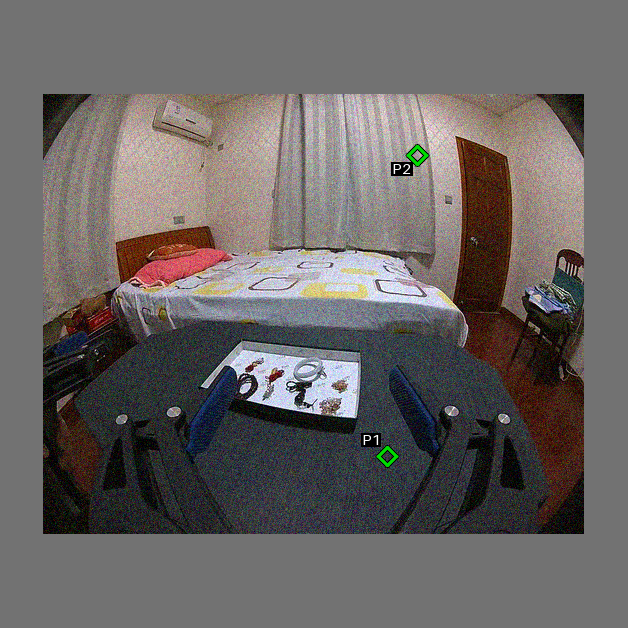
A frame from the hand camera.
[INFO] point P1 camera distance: 26.2 centimetres
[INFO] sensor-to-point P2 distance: 142.2 centimetres
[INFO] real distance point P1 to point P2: 230.4 centimetres
